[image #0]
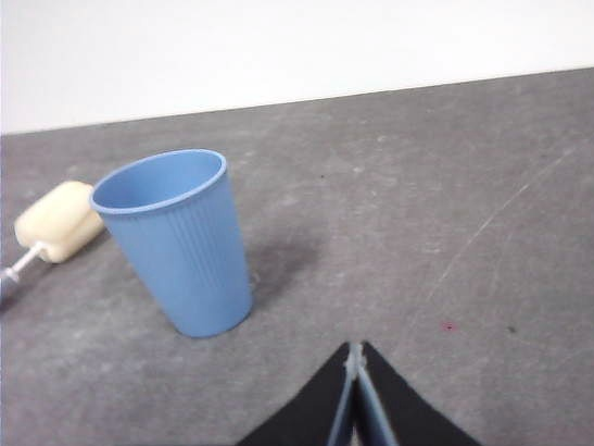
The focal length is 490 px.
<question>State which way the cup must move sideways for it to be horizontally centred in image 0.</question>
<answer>right</answer>
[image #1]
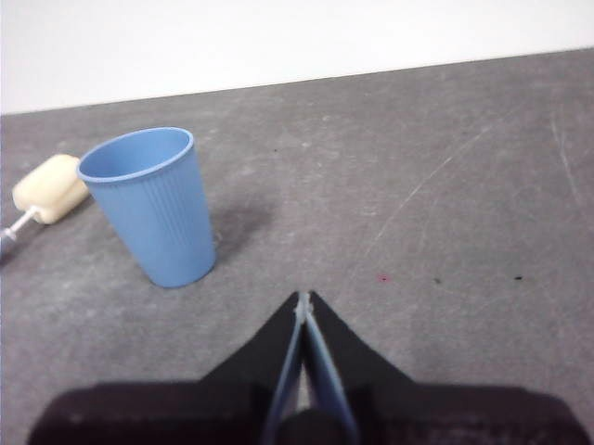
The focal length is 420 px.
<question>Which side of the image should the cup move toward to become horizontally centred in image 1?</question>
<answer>right</answer>
